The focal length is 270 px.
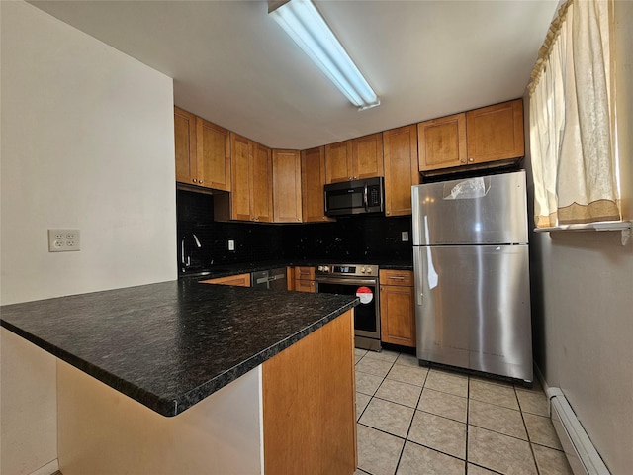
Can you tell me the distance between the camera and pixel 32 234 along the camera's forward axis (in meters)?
1.26

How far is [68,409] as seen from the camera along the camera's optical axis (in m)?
1.25

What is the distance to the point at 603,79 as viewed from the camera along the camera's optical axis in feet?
2.98

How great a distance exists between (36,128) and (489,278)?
9.66 ft

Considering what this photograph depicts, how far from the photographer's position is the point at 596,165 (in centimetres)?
94

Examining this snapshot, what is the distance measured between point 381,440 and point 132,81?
103 inches

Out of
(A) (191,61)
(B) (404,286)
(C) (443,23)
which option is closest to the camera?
(C) (443,23)

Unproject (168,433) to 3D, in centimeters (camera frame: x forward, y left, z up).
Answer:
(79, 44, -59)

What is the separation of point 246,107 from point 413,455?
8.75ft

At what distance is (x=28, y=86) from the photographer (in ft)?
4.14

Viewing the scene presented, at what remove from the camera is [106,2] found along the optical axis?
1.27 meters

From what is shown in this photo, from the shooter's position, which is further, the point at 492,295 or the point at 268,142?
the point at 268,142

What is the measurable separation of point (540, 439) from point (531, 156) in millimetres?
1759

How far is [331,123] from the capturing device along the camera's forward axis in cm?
265

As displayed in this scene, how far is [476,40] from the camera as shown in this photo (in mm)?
1555

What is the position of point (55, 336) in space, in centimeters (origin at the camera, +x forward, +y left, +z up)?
(78, 77, -29)

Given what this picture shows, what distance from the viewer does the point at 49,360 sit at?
132 centimetres

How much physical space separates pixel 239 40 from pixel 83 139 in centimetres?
101

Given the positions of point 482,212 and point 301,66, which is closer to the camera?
point 301,66

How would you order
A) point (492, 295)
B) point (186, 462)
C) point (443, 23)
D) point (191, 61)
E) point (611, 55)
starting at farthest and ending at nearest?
point (492, 295) → point (191, 61) → point (443, 23) → point (611, 55) → point (186, 462)

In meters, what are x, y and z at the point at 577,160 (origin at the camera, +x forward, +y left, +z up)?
(1.10, -1.08, 0.32)

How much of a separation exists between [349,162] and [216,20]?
79.2 inches

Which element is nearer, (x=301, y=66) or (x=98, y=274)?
(x=98, y=274)
